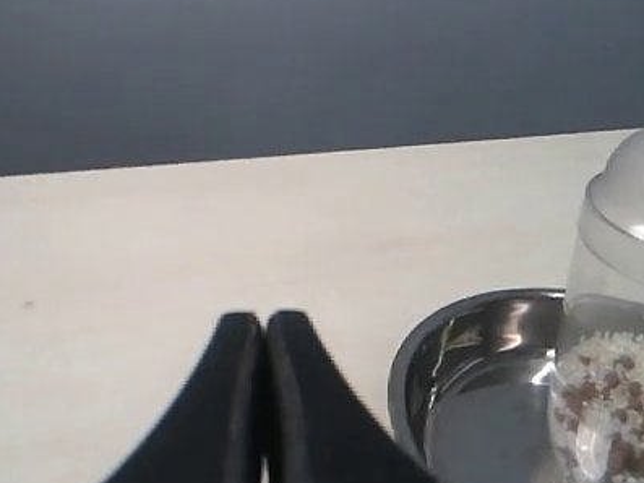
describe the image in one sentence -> Dark gripper fingers point over a pale tabletop, with a shiny metal bowl and a clear container of white and reddish-brown bits at the right.
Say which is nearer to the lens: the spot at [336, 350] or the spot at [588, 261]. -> The spot at [588, 261].
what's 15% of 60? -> it's 9
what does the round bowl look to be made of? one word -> metal
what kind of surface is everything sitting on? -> a pale tabletop
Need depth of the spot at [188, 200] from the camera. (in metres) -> 0.668 m.
